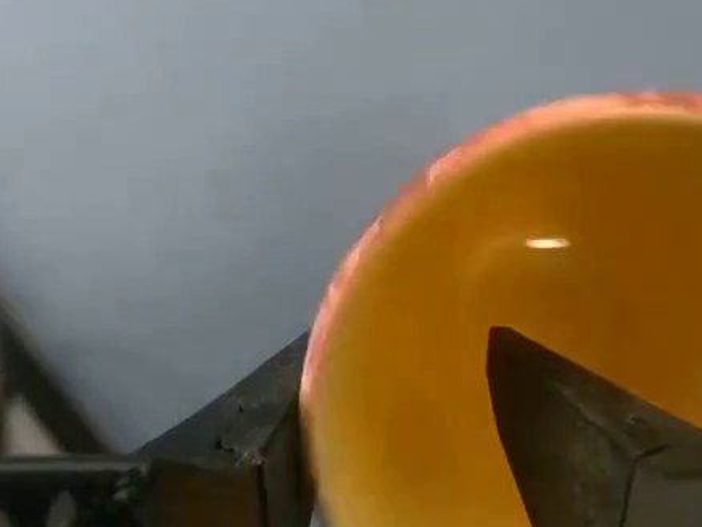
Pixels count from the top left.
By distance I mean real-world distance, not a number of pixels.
From the spot at (176, 319) to the spot at (260, 392) it is 124 mm.
The spot at (258, 385) has a depth from the camera of 77 mm.
From the viewpoint of this photo, the spot at (260, 392) is 75 mm away.
